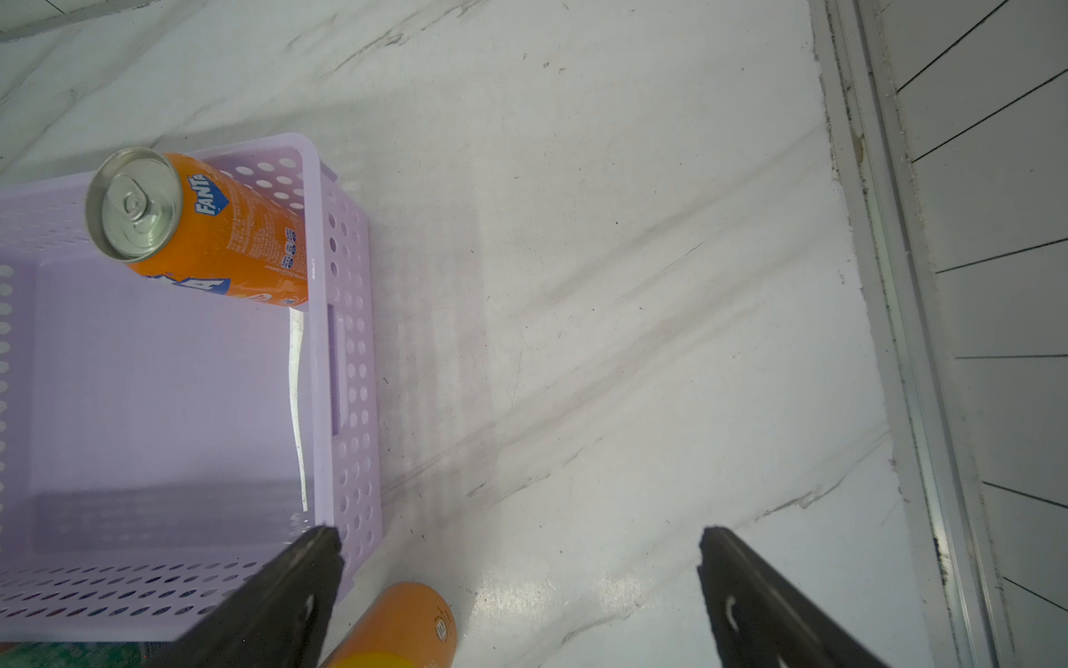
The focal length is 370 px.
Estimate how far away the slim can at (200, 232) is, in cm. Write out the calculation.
Real size ≈ 6.2 cm
Edges: (187, 287), (216, 170)
Size in pixels = sqrt((216 - 187)^2 + (287 - 170)^2) = 121 px
Depth = focal length * real size / size in pixels = 370 * 6.2 / 121 = 19.0 cm
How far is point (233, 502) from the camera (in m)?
0.286
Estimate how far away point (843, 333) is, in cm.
24.5
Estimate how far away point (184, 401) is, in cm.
30.0
